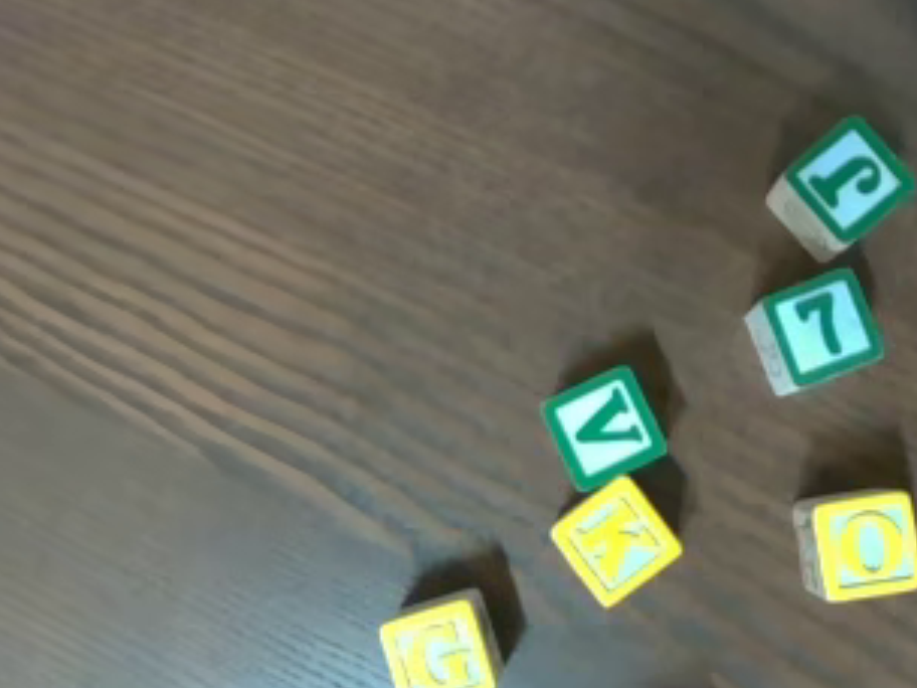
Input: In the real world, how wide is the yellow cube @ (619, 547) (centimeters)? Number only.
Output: 3.0
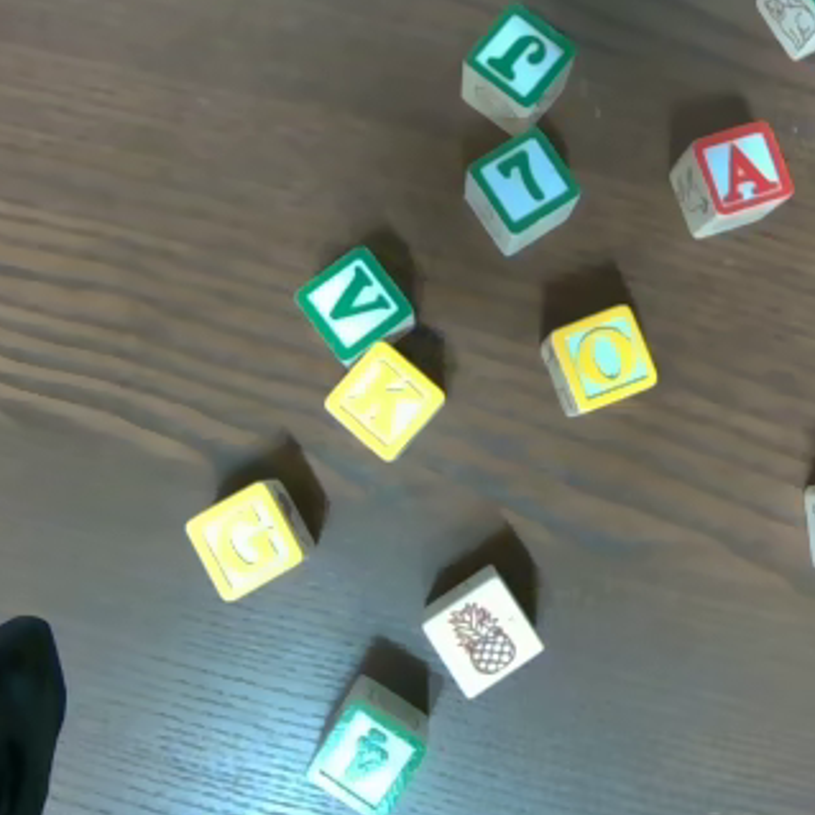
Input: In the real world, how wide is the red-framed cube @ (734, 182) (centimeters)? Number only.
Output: 3.8
